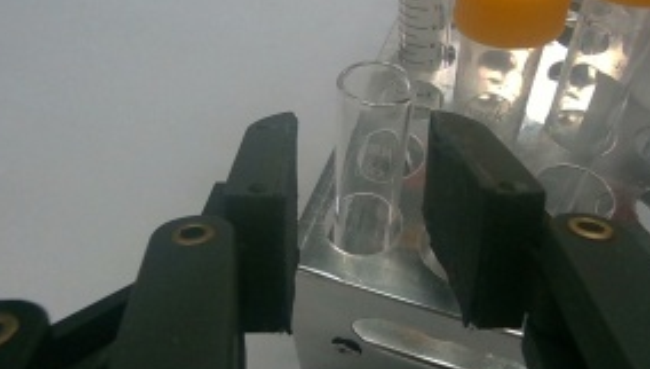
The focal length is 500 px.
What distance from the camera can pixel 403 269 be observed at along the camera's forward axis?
0.11 metres

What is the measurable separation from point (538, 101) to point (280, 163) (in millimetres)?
97

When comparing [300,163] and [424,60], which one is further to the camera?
[300,163]

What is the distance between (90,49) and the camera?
0.29 m

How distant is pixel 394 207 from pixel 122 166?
0.553 ft

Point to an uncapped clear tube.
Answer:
(374,147)

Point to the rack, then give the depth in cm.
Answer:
[415, 344], 12.5 cm

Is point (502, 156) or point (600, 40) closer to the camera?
point (502, 156)

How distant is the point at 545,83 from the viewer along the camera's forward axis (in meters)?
0.15

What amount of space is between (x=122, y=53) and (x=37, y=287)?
15.1 centimetres

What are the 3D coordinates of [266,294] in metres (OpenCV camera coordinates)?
(-0.009, 0.016, 0.076)

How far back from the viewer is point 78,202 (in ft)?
0.72

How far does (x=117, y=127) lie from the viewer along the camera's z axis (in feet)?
0.82

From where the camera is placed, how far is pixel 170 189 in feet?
0.73

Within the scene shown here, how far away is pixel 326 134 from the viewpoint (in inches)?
9.51

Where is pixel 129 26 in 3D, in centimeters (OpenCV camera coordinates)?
(-12.2, -9.9, 30.7)

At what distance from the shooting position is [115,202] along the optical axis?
0.22 meters

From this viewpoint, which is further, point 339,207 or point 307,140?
point 307,140

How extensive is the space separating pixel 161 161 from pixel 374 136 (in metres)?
0.17
